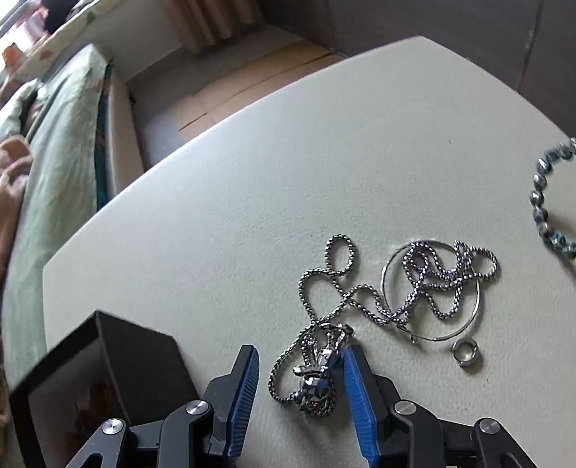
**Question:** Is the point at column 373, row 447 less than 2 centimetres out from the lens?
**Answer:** nope

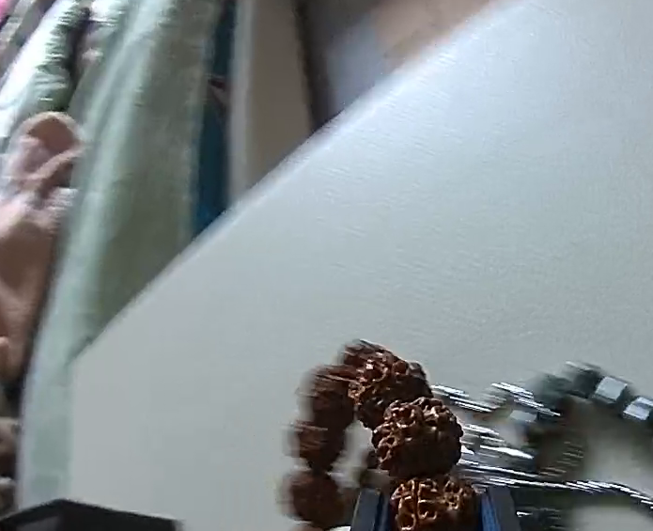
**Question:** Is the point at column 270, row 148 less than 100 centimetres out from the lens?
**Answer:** yep

